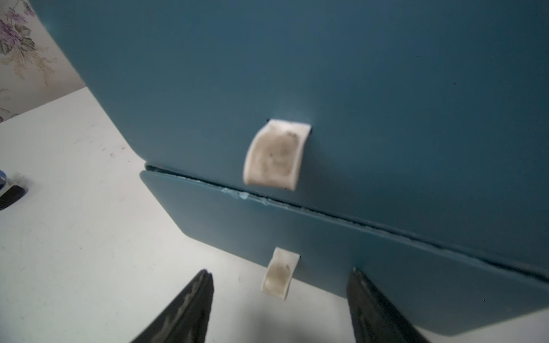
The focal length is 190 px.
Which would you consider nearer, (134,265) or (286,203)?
(286,203)

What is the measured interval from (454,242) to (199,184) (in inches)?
4.21

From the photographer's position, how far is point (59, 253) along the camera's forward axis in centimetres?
16.0

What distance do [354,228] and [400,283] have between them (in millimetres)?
39

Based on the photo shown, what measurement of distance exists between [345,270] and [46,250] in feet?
0.787

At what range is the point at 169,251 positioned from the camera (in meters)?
0.155

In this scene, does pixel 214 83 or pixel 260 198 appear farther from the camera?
pixel 260 198

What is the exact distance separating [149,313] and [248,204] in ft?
0.347

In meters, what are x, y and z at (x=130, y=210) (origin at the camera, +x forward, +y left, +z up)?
(0.187, 0.141, -0.036)

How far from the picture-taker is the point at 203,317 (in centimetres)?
8.6

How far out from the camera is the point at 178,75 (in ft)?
0.209

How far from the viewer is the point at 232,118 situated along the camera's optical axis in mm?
67

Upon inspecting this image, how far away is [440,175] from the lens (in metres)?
0.055

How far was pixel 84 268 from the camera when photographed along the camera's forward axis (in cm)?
15.0

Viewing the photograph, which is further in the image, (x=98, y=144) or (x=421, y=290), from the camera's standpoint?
(x=98, y=144)

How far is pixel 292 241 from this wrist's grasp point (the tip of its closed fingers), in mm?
19

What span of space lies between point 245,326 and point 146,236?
0.366 ft

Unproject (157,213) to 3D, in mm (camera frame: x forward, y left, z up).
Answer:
(183, 111, -38)

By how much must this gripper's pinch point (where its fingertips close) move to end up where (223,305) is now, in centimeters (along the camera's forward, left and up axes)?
(3.1, 3.4, -3.2)

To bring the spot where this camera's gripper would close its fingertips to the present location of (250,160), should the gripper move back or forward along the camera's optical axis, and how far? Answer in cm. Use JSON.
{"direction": "back", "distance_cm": 3.9}

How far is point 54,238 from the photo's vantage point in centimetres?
17.1

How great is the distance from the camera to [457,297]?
82 mm

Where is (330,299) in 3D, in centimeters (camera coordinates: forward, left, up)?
(12.4, -3.6, -7.8)

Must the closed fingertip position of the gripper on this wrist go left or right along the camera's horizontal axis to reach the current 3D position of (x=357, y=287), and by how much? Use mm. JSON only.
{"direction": "right", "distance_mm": 34}

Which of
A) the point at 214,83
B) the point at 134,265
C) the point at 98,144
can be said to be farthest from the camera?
the point at 98,144

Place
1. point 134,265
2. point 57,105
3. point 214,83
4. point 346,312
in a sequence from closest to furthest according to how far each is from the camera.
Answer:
point 214,83, point 346,312, point 134,265, point 57,105

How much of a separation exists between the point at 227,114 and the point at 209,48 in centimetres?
1.9
